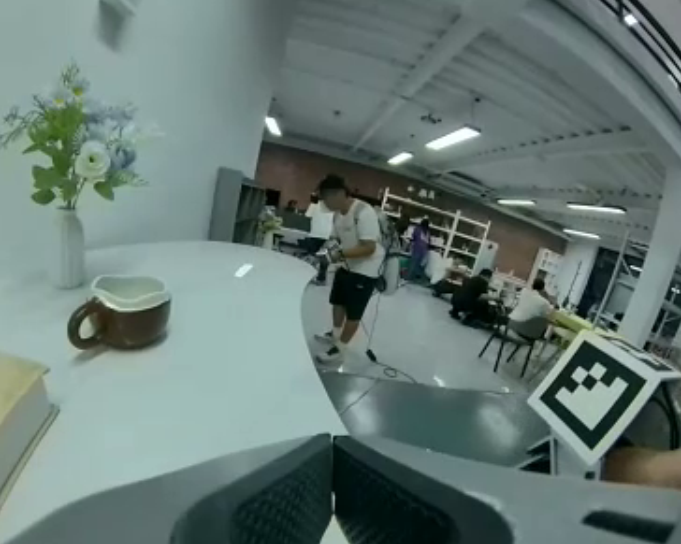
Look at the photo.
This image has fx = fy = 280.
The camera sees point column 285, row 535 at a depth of 0.06 meters.
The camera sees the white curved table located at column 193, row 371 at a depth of 0.28 meters.
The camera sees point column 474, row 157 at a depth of 4.34 meters.
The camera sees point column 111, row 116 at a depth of 0.31 meters.
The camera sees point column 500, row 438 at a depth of 1.40 meters.
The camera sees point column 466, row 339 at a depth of 3.42 meters.
